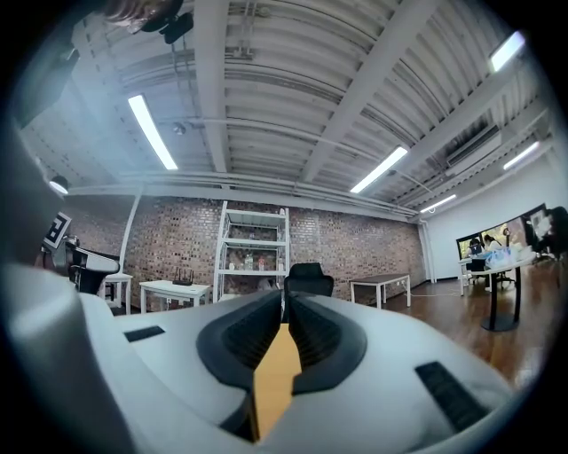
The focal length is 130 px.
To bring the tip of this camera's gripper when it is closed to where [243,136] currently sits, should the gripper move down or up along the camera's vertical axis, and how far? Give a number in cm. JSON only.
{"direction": "up", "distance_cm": 145.0}

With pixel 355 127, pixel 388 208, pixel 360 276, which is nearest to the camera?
pixel 355 127

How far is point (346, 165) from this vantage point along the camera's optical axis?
243.5 centimetres

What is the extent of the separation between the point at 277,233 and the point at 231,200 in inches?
46.21

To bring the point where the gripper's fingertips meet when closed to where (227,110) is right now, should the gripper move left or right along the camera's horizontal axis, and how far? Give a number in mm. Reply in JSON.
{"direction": "left", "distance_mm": 744}

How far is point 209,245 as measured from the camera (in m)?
2.279

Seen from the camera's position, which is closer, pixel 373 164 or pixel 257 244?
pixel 257 244

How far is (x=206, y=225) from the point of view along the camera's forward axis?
237.3 cm

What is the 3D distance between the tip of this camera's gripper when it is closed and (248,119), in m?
2.167

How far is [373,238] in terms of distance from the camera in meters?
3.287

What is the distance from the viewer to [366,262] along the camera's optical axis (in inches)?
117.89

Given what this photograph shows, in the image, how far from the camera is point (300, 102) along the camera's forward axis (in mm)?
1346

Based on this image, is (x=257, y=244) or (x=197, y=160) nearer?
(x=257, y=244)

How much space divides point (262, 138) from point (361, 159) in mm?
1863

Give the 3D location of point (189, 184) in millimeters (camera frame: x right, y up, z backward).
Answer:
(-2065, 893, -2536)

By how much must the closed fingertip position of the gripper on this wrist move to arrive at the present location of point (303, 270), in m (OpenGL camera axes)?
(0.201, -0.389, -1.162)

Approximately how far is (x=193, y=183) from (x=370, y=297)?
486.1 centimetres

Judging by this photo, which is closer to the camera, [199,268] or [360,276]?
[199,268]

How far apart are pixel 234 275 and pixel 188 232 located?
1.200 meters

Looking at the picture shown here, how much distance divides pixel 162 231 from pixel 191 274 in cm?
118.2

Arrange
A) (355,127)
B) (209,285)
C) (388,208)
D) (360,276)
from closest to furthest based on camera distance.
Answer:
(355,127), (209,285), (360,276), (388,208)

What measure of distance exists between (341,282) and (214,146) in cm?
337.7

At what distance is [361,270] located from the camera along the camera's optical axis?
9.436 feet

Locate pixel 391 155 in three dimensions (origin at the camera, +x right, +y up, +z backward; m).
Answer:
(1.409, 0.918, -1.370)

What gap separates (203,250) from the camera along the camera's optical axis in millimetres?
2219

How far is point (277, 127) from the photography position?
1.343m

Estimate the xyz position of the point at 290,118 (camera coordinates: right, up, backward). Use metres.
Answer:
(0.092, 1.480, -1.572)
